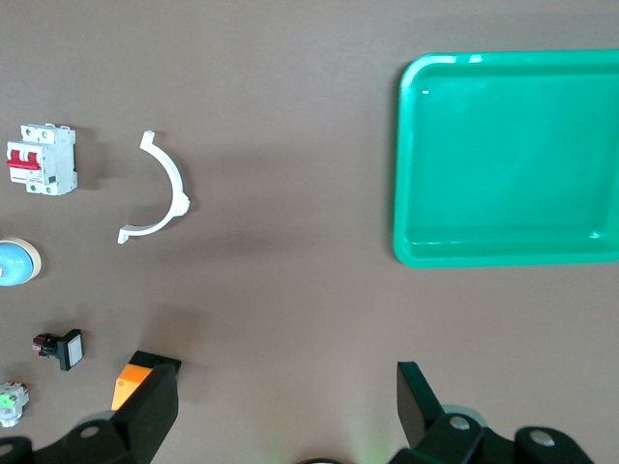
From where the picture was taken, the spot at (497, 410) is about 619 millimetres away.
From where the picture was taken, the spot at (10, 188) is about 482 millimetres away.
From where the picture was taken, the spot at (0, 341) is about 554 millimetres away.
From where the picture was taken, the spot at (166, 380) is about 139 millimetres away.
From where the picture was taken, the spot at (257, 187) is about 489 millimetres away.
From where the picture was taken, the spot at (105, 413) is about 601 millimetres away.
